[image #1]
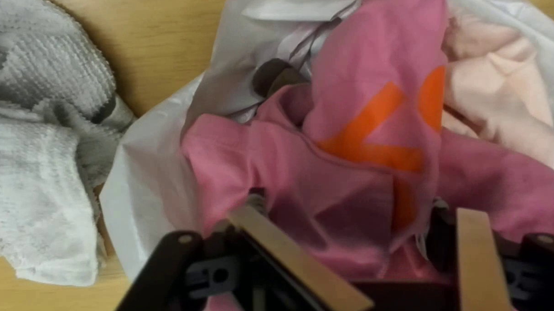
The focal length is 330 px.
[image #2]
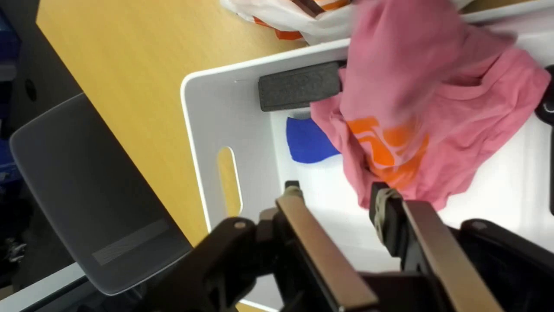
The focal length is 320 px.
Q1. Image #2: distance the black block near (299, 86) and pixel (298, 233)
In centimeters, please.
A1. The distance is about 33.0 cm.

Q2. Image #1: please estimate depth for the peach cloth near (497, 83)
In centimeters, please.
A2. Maybe 17.4 cm.

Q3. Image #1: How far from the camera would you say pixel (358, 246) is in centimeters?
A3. Its depth is about 12.9 cm.

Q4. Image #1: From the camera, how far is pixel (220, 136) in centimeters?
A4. Somewhere near 16.7 cm.

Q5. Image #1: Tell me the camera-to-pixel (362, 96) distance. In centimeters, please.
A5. Pixel (362, 96) sits about 14.3 cm away.

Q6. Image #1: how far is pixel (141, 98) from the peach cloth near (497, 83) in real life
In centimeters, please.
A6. Straight line: 23.7 cm.

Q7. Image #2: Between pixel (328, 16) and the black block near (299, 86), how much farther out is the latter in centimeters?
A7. It's 9.3 cm deeper.

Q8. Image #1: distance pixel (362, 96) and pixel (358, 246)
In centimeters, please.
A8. It's about 6.2 cm.

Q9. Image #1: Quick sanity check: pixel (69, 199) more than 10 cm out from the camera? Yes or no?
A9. yes

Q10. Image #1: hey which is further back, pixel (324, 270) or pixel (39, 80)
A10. The more distant is pixel (39, 80).

